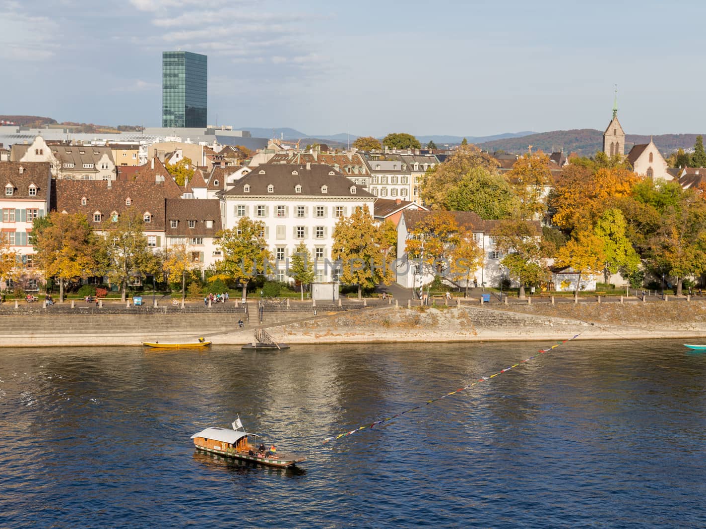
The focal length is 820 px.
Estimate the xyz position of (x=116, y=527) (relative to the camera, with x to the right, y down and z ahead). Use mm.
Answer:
(-13105, 14625, 45760)

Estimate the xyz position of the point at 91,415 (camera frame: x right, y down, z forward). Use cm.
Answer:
(-1995, 1149, 6280)

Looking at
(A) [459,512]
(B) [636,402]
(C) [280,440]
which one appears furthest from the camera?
(B) [636,402]

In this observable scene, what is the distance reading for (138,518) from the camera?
153 feet

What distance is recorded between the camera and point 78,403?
65.5m

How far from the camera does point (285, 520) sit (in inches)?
1846

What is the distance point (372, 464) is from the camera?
5475 cm

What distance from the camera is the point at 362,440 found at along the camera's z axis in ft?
193

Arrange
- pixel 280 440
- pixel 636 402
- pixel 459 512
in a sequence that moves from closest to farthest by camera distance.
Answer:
1. pixel 459 512
2. pixel 280 440
3. pixel 636 402

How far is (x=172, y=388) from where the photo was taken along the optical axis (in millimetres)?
69950

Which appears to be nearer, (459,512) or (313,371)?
(459,512)

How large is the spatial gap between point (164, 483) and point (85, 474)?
17.6 ft

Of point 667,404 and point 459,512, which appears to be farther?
point 667,404

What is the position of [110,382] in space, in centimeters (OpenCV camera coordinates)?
(-2104, 1021, 7152)

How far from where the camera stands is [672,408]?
221ft

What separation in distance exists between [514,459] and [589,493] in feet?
20.2

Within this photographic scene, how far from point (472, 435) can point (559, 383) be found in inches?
673

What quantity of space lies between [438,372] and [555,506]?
28.7m

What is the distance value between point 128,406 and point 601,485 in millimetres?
35649

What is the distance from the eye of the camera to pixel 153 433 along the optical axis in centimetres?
5923

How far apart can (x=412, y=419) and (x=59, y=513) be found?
26.8m

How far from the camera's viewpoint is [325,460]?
5528 cm

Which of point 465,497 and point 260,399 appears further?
point 260,399
